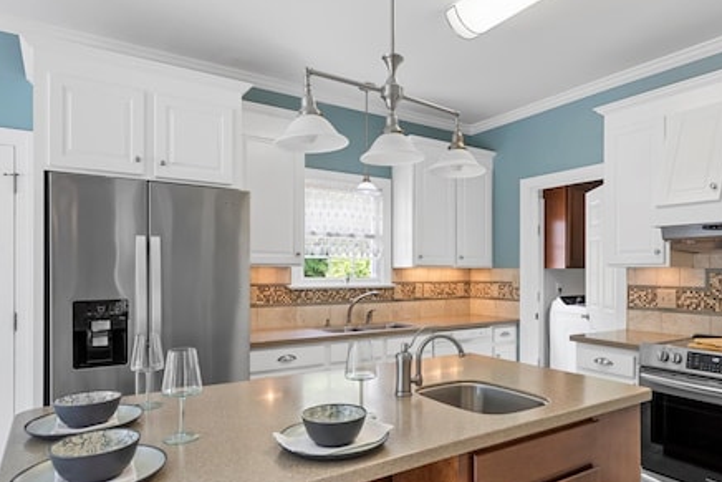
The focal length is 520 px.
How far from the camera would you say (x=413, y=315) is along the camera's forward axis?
4.67 meters

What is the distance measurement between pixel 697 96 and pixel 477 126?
87.9 inches

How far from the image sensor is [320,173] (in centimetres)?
419

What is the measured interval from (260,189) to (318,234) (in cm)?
75

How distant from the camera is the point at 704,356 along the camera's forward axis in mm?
2496

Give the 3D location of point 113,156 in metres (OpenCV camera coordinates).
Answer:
(-1.32, -0.45, 2.89)

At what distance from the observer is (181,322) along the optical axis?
9.44 ft

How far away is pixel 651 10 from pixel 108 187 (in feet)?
9.93

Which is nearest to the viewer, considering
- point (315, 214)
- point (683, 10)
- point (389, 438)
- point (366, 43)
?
point (389, 438)

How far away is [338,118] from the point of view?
4290mm

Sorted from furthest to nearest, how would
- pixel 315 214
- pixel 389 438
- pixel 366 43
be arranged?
pixel 315 214 → pixel 366 43 → pixel 389 438

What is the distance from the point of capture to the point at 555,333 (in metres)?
4.44

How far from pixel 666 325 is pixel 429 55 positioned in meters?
2.41

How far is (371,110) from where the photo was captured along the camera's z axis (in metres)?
4.45

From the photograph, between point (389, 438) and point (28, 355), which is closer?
point (389, 438)

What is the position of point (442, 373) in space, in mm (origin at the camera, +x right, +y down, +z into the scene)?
(347, 556, 2144)

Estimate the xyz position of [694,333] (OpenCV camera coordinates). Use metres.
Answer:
(2.15, 0.60, 3.18)

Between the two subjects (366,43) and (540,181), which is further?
(540,181)

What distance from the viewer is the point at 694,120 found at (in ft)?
9.26

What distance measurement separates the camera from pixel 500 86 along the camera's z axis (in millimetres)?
3952

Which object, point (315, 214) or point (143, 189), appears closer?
point (143, 189)

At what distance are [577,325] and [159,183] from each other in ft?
11.0

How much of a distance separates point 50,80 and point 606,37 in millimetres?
3089
